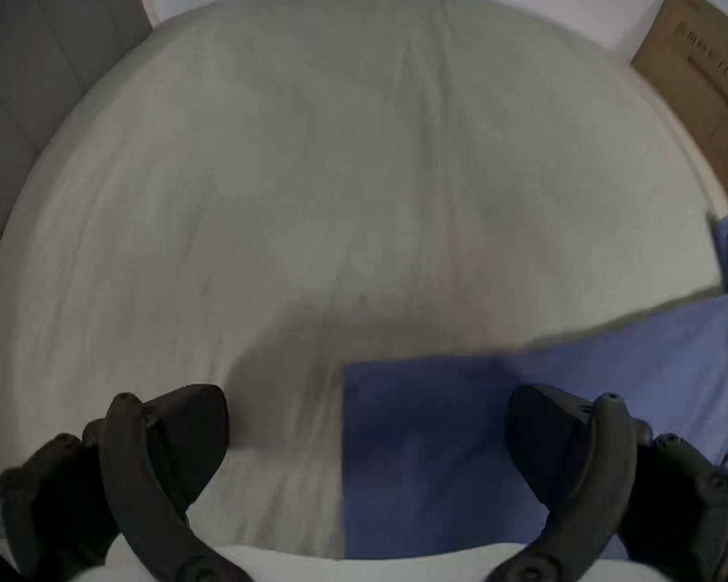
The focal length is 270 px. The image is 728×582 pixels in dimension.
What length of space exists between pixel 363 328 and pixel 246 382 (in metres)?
0.05

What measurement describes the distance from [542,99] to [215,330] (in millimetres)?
285

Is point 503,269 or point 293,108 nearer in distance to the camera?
point 503,269

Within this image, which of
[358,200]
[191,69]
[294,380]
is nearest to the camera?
[294,380]

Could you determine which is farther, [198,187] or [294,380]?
[198,187]

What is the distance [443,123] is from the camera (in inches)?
5.40

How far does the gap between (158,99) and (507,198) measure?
0.30 meters

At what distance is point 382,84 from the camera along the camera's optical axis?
149mm

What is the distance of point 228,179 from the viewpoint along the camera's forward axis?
0.408 ft

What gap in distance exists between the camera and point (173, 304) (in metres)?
0.10

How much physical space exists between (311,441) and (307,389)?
21 millimetres

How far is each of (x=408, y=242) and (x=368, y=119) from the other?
85 mm

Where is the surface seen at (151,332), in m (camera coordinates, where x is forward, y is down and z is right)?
(0.101, 0.022, -0.101)

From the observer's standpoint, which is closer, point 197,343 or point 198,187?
point 197,343

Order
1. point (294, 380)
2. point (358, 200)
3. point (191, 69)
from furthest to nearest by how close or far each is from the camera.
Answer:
point (191, 69)
point (358, 200)
point (294, 380)

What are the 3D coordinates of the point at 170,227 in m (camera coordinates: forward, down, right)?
(0.116, -0.032, -0.104)

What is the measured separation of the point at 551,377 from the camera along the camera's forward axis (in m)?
0.10

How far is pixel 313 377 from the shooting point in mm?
98

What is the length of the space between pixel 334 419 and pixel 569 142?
231mm

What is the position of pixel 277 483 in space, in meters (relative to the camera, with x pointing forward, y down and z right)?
(0.086, 0.077, -0.034)

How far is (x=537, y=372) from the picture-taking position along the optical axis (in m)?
0.10

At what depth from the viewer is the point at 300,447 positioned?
0.09 meters

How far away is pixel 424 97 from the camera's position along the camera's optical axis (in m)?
0.14
